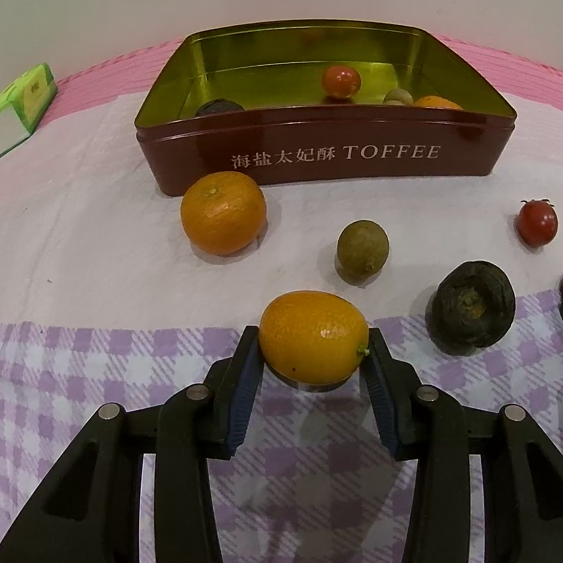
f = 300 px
If this photo were flipped upside down, would the orange at (223,210) appear below the dark round fruit at (472,312)? Answer: yes
A pointer held at the orange at (223,210) should indicate the dark round fruit at (472,312). Which way in the image does it aim horizontally, left or right? Answer: right
Mirror this picture across its vertical midline: is the dark round fruit at (472,312) now left or right of centre? Answer: left
If you covered the half of the photo that does show the part of the pink-and-white cloth at (64,292), which half would stay visible, right or left? Answer: right
